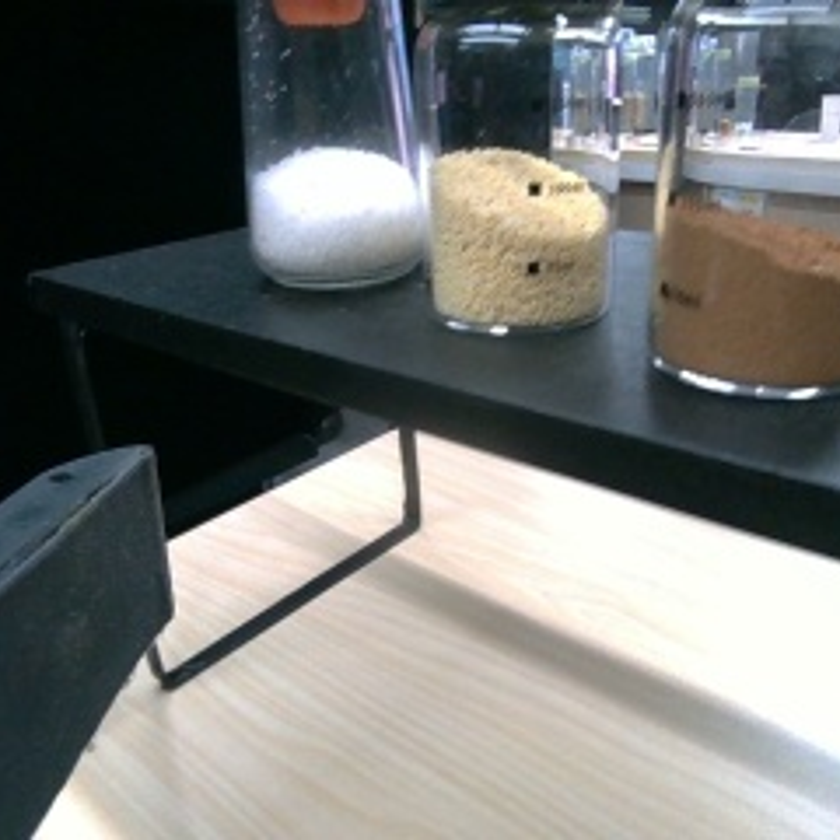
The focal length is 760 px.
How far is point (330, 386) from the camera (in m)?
0.218
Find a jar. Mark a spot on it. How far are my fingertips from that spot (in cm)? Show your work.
Where the fingertips would meet: at (514, 465), depth ≈ 11.2 cm
Jar: at (512, 61), depth ≈ 19.4 cm
Ahead = object depth − fingertip depth = 19.4 − 11.2 = 8.2 cm
Right of the fingertips ≈ 0.6 cm
Down from the fingertips ≈ -9.8 cm
Distance = √(ahead² + right² + down²) = √(8.2² + 0.6² + (-9.8)²) = 12.8 cm
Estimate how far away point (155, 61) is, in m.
0.925
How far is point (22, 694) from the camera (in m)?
0.066
